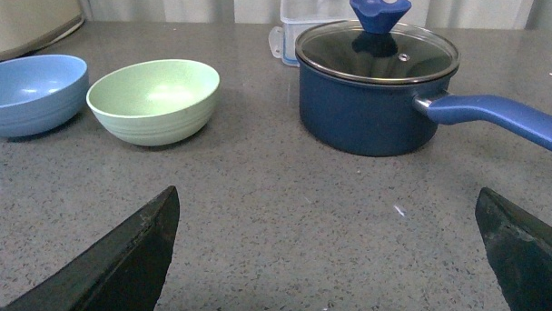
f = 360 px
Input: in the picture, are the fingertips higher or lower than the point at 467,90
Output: Lower.
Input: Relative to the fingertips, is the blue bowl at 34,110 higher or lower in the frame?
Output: Higher.
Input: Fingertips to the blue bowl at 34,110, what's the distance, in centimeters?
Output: 37.2 cm.
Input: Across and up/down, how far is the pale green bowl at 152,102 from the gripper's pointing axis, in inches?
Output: 6.9 in left, 5.2 in down.
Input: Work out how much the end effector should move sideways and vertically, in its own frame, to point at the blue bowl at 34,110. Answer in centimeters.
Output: 26.6 cm left, 10.6 cm down.
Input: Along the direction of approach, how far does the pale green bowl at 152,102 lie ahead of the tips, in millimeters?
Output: 303 mm.
